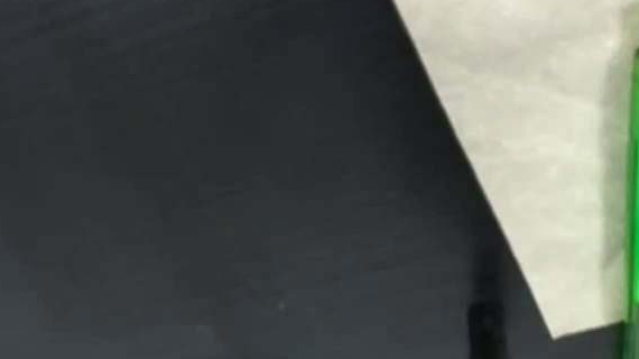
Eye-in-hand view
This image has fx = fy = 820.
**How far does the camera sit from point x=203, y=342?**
7 inches

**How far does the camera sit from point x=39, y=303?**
7 inches

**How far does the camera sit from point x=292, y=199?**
6 inches

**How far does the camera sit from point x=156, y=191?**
6 inches

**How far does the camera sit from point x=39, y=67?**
6 inches

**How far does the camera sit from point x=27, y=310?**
7 inches

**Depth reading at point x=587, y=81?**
5 inches

